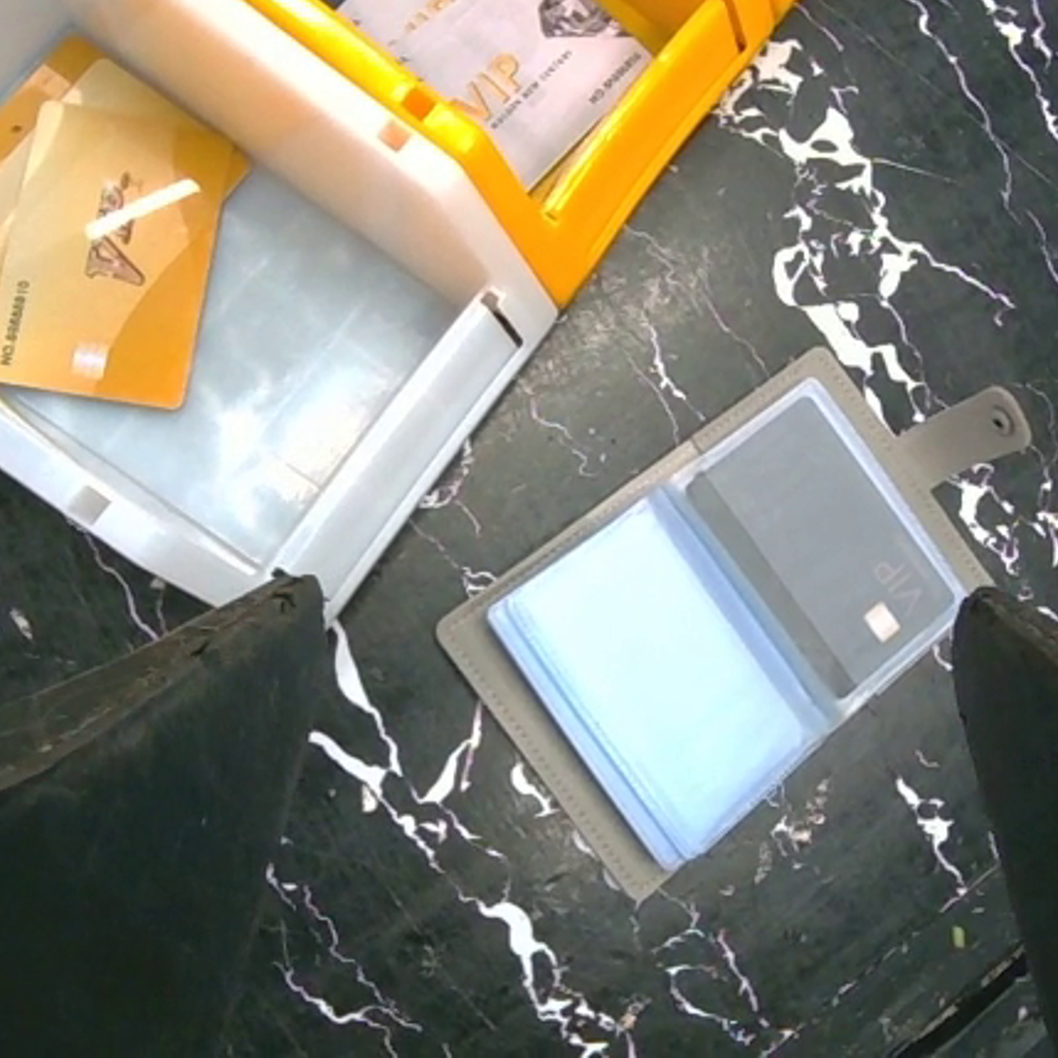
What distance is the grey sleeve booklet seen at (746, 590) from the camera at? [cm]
33.6 cm
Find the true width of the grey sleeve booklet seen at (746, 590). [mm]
101 mm
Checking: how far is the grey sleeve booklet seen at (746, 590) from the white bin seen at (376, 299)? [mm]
145 mm
